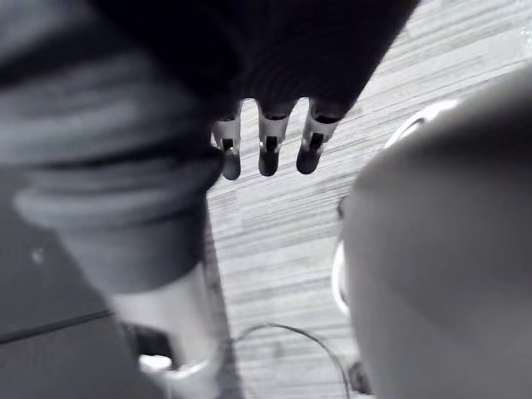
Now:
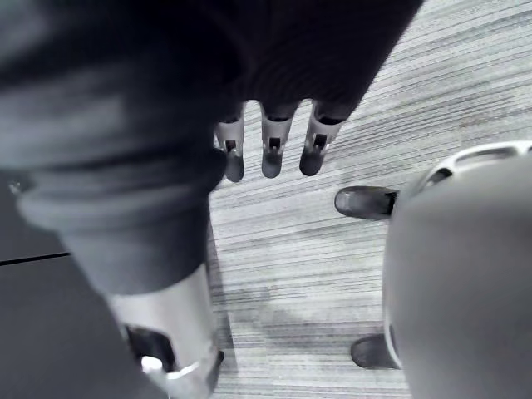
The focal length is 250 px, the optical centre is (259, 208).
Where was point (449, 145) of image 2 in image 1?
hidden
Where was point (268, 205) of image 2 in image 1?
[284, 256]
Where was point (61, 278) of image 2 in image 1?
[83, 348]
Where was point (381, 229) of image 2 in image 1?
hidden
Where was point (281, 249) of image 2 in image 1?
[300, 302]
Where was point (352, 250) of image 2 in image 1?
hidden
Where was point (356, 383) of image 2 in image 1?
out of view
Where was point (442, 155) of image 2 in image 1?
hidden
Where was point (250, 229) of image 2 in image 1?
[267, 281]
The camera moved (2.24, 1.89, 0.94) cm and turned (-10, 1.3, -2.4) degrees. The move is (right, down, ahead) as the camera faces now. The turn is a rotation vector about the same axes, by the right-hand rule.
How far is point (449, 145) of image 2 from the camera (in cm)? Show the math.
Same point in image 1: hidden, so can't triangulate
Depth ~ 49.0 cm
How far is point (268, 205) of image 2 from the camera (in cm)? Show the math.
Same point in image 1: (284, 256)
Lens distortion: small
Without the rotation = (284, 256) rotated by (10, -1.3, 2.4) degrees = (277, 213)
Parallax in x = 277 - 268 = 9 px, too small to triangulate
Depth ~ 63.1 cm
